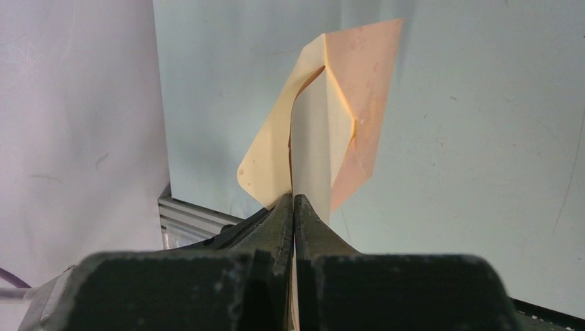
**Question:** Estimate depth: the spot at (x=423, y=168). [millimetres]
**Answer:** 390mm

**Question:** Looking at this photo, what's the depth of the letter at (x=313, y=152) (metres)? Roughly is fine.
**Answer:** 0.17m

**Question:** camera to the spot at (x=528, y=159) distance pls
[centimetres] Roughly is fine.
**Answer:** 33cm

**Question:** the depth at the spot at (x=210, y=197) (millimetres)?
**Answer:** 618mm

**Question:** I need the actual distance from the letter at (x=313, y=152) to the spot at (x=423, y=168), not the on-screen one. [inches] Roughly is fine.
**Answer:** 11in

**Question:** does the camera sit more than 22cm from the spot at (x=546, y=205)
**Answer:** yes

